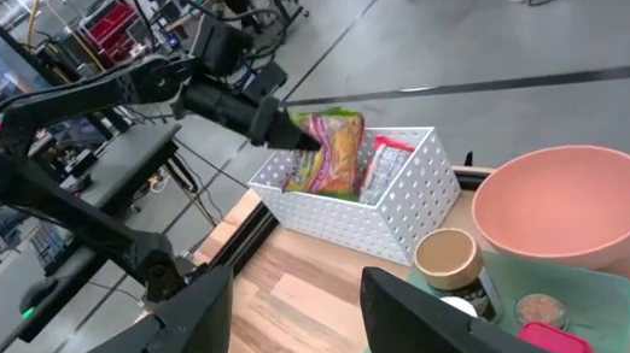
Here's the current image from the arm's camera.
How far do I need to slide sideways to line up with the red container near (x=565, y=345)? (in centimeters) 22.2cm right, roughly.
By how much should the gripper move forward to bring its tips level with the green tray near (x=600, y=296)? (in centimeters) About 20.4cm along the axis.
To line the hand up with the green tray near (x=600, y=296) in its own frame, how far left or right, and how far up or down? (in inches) Move the gripper 11.4in right and 5.3in down.
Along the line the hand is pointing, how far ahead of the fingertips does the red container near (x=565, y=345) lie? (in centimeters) I'd say 15.0cm.
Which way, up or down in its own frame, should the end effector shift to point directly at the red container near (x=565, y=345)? The gripper should go down.
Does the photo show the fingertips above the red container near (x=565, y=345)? Yes.
